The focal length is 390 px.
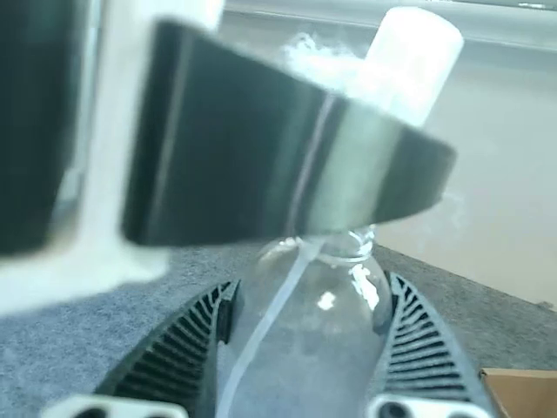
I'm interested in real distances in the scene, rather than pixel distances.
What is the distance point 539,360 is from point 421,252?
167 millimetres

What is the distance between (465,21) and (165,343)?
0.41 m

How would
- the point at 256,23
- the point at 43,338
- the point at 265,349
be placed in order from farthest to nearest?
the point at 256,23 > the point at 43,338 > the point at 265,349

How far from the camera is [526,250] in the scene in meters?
0.41

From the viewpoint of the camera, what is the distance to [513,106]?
1.257 feet

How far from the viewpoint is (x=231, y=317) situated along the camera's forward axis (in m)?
0.11

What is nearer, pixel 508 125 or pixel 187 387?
pixel 187 387

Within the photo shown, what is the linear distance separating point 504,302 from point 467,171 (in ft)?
0.46

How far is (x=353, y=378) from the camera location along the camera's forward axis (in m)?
0.10

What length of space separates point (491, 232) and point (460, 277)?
0.196 ft

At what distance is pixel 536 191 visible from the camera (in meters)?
0.39

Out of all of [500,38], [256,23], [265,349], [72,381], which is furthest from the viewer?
[256,23]

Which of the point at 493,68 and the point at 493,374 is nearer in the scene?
the point at 493,374

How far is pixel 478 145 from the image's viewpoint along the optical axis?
1.340 ft

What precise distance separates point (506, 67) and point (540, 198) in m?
0.13

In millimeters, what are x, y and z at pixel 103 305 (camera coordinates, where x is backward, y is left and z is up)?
(-318, 150, -77)

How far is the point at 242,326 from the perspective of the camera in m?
0.11

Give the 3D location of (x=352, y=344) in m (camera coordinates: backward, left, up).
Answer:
(-0.096, -0.016, -0.033)

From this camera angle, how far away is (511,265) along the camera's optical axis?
421 millimetres

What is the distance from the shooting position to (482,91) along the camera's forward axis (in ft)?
1.29

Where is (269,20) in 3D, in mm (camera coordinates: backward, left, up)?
(-498, 24, 239)

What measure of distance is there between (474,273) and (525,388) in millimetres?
199

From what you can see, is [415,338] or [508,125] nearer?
[415,338]
